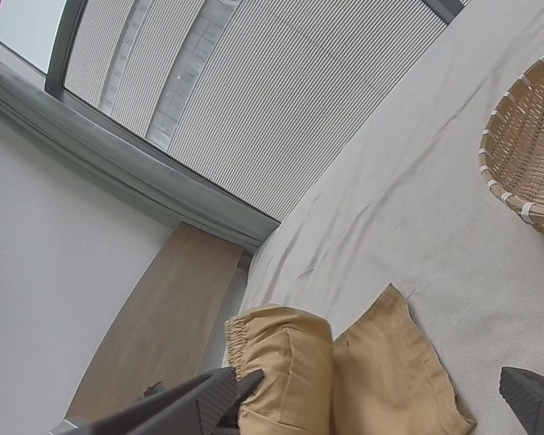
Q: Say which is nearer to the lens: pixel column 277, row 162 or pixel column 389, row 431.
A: Pixel column 389, row 431.
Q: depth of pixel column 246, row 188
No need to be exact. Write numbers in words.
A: One hundred sixty-four centimetres.
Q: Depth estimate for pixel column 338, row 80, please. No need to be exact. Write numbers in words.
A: One hundred twenty-three centimetres.
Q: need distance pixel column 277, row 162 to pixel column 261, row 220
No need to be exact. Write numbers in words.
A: Thirty-three centimetres.
